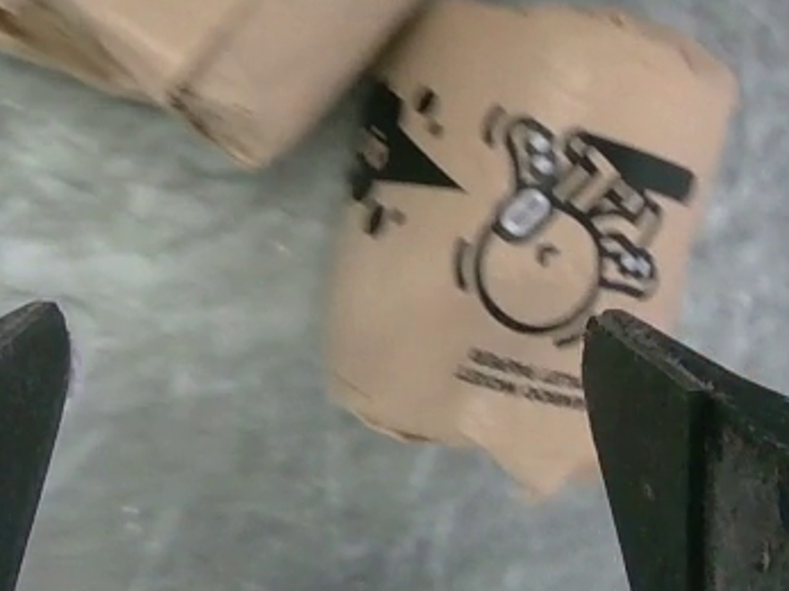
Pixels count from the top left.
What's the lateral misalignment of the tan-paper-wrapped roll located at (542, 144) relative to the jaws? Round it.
2 in to the right
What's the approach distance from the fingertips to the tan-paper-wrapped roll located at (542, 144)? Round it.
3 in
